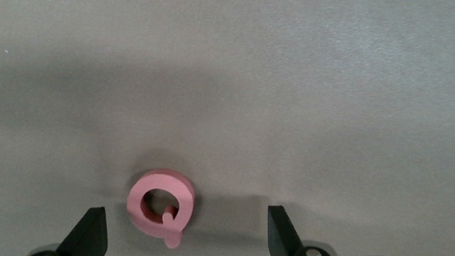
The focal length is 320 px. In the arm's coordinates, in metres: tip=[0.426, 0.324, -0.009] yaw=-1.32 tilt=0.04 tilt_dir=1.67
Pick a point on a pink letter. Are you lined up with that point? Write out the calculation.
Pink letter: at (161, 206)
Where the gripper would land: (186, 216)
Error right in the picture: about -0.012 m
Error up in the picture: about 0.006 m
Picture right, in the arm's axes = (cos(yaw), sin(yaw)) = (cos(-1.32), sin(-1.32)) = (0.248, -0.969)
Picture up, in the arm's axes = (-sin(yaw), cos(yaw)) = (0.969, 0.248)
Move = error right * picture right + error up * picture up = -0.012 * (0.248, -0.969) + 0.006 * (0.969, 0.248) = (0.003, 0.013) m
New position = tip + move = (0.426, 0.324) + (0.003, 0.013) = (0.429, 0.337) m
Distance to move = sqrt(0.003^2 + 0.013^2) = 0.013 m
Lined up (within 0.02 m)? 0.013 < 0.02, so yes
